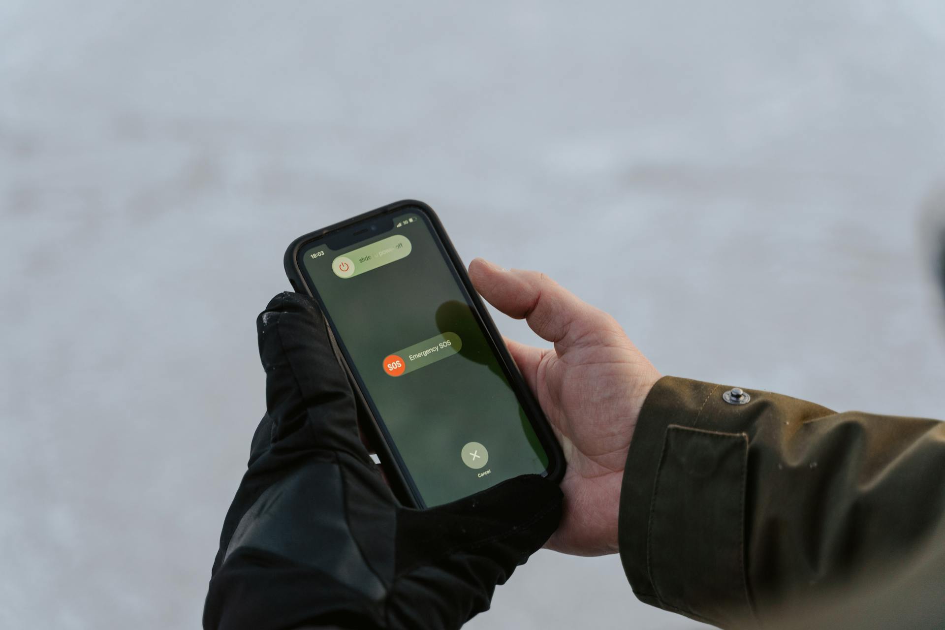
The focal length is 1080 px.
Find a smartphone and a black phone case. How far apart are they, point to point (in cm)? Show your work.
Smartphone: at (424, 356), depth ≈ 52.7 cm
Black phone case: at (489, 327), depth ≈ 53.7 cm
Offset across the image ≈ 3.5 cm
Depth offset = 53.7 − 52.7 = 1.0 cm
Straight-line distance = √(offset across the image² + depth offset²) = √(3.5² + 1.0²) = 3.6 cm
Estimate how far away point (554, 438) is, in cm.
52.4
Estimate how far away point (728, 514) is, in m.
0.449
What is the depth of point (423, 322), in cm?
53.4
